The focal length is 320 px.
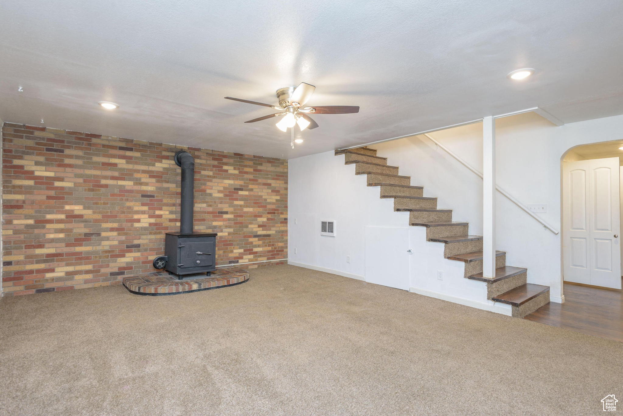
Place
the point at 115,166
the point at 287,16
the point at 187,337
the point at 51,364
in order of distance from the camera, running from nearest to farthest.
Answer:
the point at 287,16, the point at 51,364, the point at 187,337, the point at 115,166

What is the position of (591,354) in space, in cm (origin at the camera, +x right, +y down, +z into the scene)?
(217, 113, 246)

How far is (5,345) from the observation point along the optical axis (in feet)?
8.42

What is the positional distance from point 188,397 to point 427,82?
287cm

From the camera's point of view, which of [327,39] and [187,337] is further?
[187,337]

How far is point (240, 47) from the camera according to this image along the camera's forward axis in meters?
2.13

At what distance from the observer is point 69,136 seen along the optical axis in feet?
14.4

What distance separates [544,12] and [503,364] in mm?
2265

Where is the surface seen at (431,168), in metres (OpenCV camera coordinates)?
(1.98, -0.65, 5.27)

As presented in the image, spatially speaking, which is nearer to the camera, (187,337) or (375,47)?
(375,47)

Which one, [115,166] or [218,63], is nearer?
[218,63]

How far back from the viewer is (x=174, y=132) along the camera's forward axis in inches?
173

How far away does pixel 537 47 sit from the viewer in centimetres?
208

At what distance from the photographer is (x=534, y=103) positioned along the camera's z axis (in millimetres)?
3133

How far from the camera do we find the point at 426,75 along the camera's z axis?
8.28ft

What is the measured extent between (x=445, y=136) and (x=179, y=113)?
12.9 feet

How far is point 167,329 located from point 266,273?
2629 millimetres

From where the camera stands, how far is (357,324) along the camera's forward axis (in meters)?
3.09

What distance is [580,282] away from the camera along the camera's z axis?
4.86 m

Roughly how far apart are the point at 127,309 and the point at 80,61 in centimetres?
252

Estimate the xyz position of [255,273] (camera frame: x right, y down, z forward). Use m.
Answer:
(-0.97, 1.14, 5.54)

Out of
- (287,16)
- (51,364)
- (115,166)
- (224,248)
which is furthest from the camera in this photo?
(224,248)

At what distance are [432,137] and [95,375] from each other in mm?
5151
